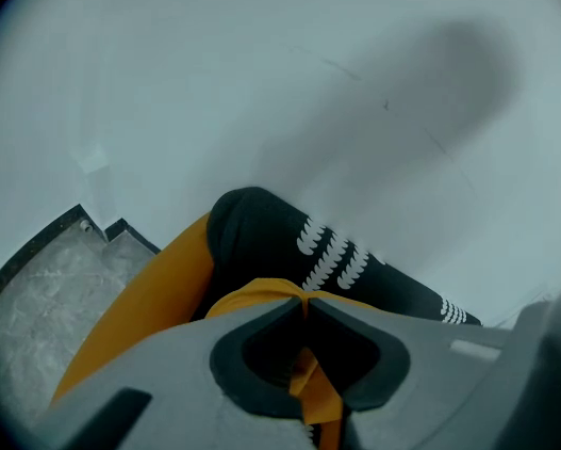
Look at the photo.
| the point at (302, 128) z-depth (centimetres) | 27 |
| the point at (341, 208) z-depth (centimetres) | 33 |
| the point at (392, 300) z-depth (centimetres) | 36 |
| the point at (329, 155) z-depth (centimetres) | 28 |
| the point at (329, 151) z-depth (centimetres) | 28 |
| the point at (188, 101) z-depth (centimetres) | 28 |
